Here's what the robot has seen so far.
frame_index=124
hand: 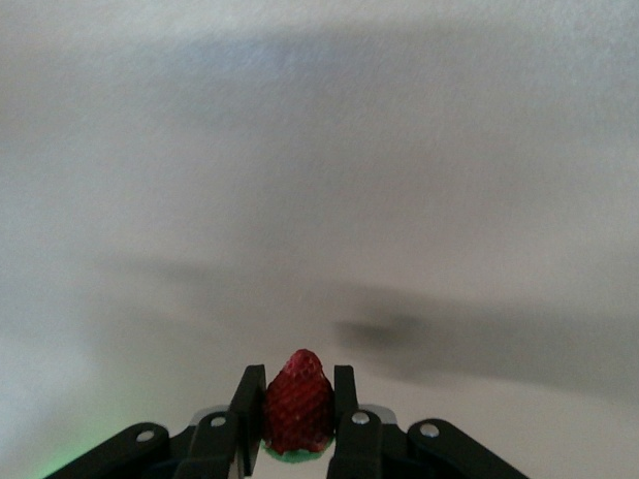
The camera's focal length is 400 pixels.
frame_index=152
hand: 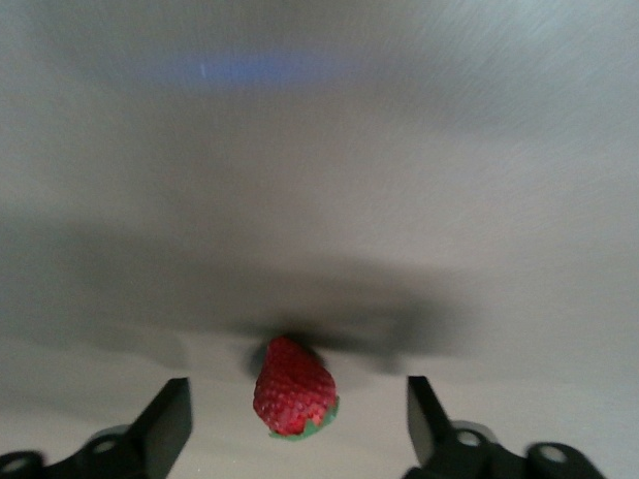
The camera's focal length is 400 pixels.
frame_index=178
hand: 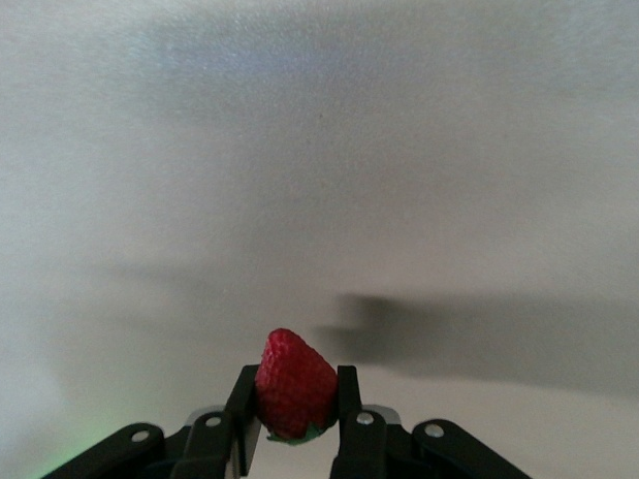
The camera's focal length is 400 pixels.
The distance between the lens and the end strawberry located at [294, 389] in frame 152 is 147 millimeters.
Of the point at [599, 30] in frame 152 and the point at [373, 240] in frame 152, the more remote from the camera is the point at [373, 240] in frame 152.
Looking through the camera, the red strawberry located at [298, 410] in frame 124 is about 136 millimeters away.
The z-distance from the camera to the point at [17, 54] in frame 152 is 110 millimeters.
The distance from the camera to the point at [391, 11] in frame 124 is 126 millimeters.
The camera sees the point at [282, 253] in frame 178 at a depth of 164 millimeters.
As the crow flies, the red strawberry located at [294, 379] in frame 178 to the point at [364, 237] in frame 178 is 57 millimeters.
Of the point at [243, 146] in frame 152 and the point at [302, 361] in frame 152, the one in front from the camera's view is the point at [243, 146] in frame 152.
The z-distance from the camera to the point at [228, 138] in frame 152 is 120 millimeters.
